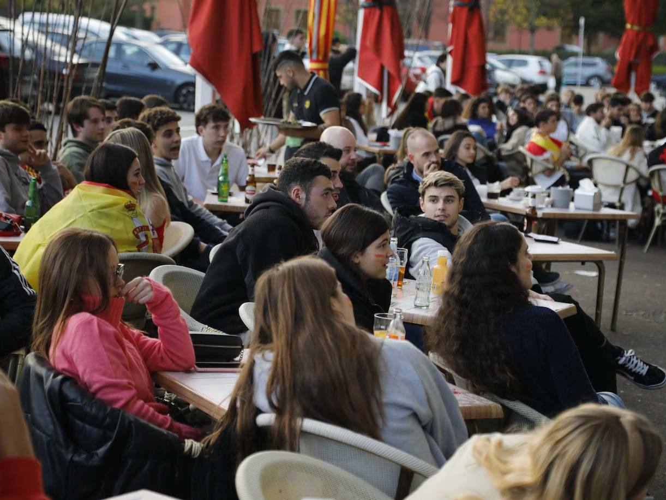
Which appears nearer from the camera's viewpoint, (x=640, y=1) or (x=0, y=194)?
(x=0, y=194)

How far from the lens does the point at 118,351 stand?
5.89 metres

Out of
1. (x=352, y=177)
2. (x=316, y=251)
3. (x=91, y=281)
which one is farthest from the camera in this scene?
(x=352, y=177)

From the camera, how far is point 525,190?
15650 millimetres

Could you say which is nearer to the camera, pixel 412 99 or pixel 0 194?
pixel 0 194

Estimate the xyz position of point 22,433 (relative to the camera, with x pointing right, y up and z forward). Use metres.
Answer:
(-0.62, -0.37, 3.57)

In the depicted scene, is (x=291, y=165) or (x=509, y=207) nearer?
(x=291, y=165)

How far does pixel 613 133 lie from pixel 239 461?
2244 cm

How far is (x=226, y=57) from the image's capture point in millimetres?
14308

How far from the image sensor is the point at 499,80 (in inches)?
2536

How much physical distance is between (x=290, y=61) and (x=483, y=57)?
28.1 feet

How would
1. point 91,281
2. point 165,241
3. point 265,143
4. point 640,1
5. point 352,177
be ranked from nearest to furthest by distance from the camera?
point 91,281, point 165,241, point 352,177, point 265,143, point 640,1

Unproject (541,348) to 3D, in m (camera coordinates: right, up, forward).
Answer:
(0.75, -0.35, 6.43)

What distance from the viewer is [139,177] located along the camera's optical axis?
9.53 meters

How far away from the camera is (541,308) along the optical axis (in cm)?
650

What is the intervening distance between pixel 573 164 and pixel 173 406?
16.2m

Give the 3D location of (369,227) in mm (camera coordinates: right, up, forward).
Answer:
(148, 93, 7367)

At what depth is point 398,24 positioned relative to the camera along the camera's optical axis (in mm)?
22638

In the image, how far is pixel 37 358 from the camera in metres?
5.47

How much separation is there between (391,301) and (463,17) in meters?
17.7

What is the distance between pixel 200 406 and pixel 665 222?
49.9 ft

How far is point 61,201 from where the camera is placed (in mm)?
9060

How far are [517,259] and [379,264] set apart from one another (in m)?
0.81
